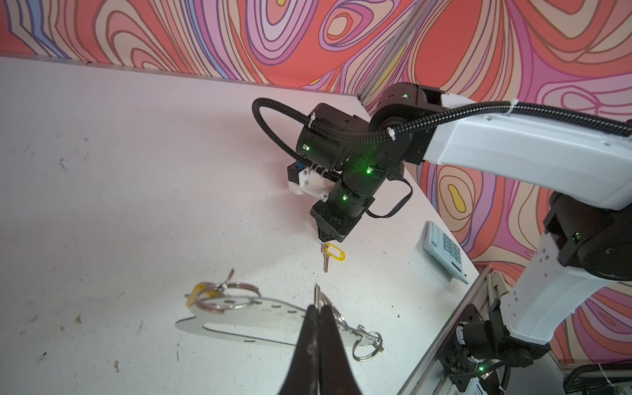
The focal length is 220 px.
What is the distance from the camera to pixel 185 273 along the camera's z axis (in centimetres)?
31.1

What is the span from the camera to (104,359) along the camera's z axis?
23.7 cm

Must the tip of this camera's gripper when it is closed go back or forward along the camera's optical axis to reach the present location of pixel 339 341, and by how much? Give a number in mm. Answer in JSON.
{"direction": "back", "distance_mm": 21}

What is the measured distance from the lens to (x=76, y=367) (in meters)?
0.227

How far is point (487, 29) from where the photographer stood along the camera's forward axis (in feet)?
1.999

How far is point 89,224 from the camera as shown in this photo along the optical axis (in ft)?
0.949

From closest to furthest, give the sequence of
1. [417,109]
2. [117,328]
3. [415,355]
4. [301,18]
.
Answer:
[417,109] < [117,328] < [415,355] < [301,18]

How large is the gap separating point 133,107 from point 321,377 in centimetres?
52.0

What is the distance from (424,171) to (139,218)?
2.681 feet

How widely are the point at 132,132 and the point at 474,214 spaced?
2.948 ft

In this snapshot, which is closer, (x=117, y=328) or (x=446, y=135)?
(x=446, y=135)

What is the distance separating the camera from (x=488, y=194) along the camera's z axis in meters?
0.671

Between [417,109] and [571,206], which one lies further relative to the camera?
[571,206]

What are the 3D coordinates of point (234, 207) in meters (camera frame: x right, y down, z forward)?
(-0.149, 0.022, 0.397)

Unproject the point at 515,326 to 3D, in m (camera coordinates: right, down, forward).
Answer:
(0.319, 0.200, 0.356)

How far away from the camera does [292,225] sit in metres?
0.435

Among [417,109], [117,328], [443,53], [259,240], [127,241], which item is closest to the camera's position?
[417,109]

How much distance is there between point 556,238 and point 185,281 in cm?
49.6

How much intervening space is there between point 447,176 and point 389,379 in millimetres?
605

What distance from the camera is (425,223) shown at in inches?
25.73

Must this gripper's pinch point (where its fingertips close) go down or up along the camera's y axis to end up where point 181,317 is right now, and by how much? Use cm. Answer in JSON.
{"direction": "down", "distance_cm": 9.8}

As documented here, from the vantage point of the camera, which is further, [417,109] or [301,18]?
[301,18]

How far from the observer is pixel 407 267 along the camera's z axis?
1.715 feet

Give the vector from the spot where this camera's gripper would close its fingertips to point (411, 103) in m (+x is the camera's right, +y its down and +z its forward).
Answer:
(0.096, -0.137, 0.132)

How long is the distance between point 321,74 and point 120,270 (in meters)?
0.715

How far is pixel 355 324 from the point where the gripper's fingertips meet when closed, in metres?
0.346

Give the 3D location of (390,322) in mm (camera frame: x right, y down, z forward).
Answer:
(140, 232, 426)
